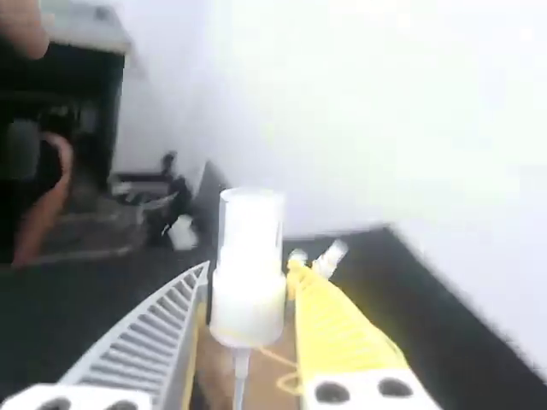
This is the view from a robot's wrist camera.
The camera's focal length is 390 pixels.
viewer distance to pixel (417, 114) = 0.767 meters
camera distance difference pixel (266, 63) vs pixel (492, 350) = 0.545 meters
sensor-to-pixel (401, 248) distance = 0.778 meters
